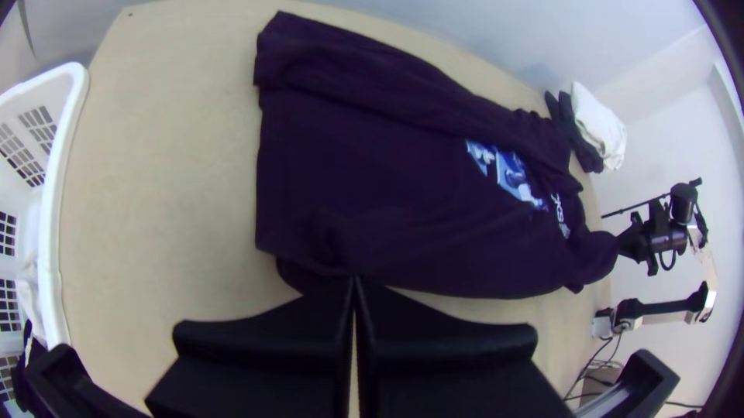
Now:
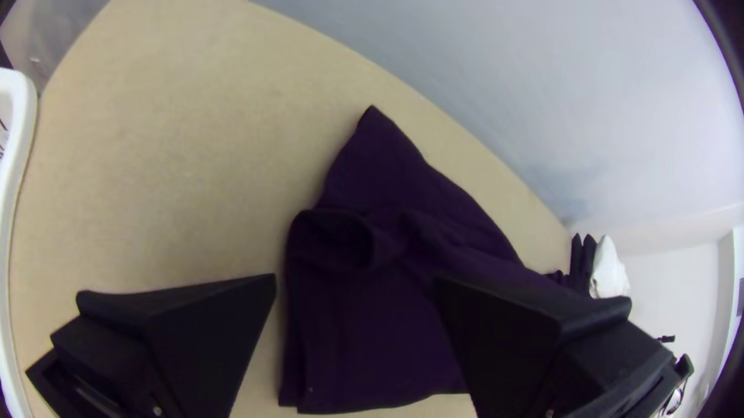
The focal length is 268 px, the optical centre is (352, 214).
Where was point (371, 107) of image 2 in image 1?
[279, 12]
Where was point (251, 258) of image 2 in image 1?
[229, 83]
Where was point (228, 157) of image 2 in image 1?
[208, 49]
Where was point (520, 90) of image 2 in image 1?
out of view
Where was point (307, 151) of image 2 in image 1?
[251, 37]
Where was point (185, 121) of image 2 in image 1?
[182, 43]
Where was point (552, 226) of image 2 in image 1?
[507, 78]
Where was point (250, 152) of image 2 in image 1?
[220, 45]
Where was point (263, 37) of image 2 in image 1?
[212, 4]
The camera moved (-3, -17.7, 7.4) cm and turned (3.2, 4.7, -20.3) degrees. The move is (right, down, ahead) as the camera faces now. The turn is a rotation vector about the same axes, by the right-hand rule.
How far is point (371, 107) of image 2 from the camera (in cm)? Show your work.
Same point in image 1: (279, 12)
Lens distortion: too large to triangulate
Depth: about 19.9 cm
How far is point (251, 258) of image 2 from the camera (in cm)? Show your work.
Same point in image 1: (229, 83)
Lens distortion: too large to triangulate
Depth: about 14.3 cm
